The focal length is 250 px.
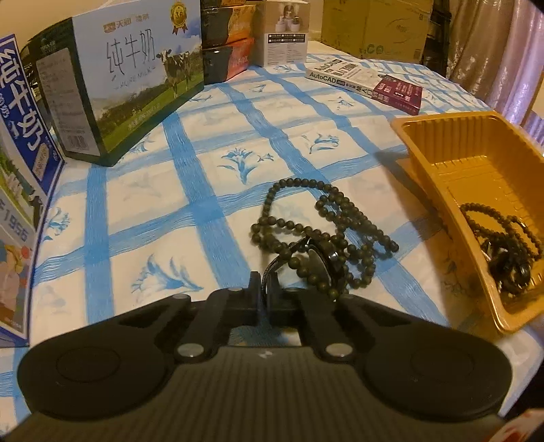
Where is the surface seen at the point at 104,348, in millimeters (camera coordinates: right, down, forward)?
(-44, 36, 52)

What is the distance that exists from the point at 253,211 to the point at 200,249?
0.061 m

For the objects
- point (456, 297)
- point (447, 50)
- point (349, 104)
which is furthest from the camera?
point (447, 50)

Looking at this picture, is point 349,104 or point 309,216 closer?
point 309,216

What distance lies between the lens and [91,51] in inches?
7.14

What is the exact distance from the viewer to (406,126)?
26.7 cm

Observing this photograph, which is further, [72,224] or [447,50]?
[447,50]

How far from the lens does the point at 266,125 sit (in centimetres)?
34.5

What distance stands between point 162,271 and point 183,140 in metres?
0.194

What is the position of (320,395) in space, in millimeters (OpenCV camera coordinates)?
(12, 39, 44)

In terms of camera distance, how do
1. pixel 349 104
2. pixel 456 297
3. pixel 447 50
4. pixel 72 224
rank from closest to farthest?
pixel 456 297, pixel 72 224, pixel 349 104, pixel 447 50

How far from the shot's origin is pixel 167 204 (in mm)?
240

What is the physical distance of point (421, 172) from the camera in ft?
0.764

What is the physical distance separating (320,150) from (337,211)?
0.348 feet

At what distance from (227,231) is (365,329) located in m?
0.167

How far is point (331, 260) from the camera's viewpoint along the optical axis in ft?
0.582

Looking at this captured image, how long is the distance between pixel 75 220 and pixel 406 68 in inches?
40.90

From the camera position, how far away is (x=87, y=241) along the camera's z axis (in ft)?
0.676

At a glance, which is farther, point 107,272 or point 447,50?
point 447,50

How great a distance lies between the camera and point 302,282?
184 millimetres

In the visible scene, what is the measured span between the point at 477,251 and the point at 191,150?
322 millimetres

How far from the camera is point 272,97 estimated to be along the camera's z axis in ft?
1.362

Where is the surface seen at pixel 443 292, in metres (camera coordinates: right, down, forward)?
(0.158, 0.068, 0.176)
